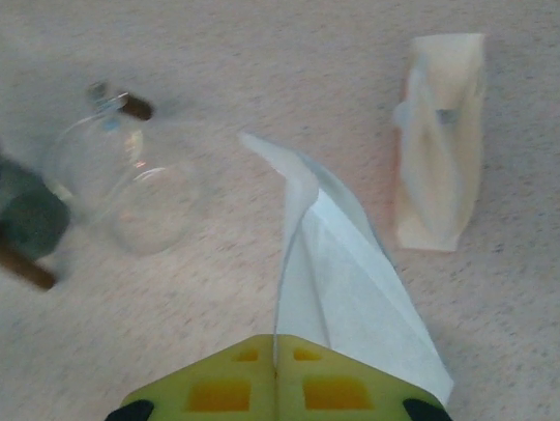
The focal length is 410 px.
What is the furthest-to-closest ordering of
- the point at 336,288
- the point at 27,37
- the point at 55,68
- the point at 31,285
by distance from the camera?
the point at 27,37
the point at 55,68
the point at 31,285
the point at 336,288

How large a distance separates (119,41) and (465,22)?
412 mm

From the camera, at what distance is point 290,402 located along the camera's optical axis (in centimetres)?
6.2

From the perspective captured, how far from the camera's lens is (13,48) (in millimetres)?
535

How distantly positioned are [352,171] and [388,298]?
22.3cm

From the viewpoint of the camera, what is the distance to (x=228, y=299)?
1.169 feet

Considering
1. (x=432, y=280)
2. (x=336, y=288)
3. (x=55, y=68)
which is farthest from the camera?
(x=55, y=68)

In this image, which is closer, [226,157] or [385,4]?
[226,157]

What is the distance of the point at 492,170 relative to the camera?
1.204ft

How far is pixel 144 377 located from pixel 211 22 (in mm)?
406

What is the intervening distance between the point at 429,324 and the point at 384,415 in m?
0.291

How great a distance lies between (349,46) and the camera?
0.448 meters

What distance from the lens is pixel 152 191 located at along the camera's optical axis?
0.411m

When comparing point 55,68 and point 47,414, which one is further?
point 55,68

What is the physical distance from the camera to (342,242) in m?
0.174

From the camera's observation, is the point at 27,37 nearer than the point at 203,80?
No

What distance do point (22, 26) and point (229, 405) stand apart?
66.2 centimetres

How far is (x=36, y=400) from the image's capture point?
0.345 meters

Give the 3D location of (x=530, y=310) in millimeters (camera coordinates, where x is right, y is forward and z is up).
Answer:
(195, 318, -78)

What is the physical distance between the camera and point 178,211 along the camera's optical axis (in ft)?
1.306

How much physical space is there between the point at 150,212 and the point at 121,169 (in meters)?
0.065

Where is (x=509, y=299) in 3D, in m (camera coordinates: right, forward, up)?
(0.182, 0.323, -0.070)

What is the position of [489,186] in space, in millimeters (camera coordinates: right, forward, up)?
(185, 362, 22)
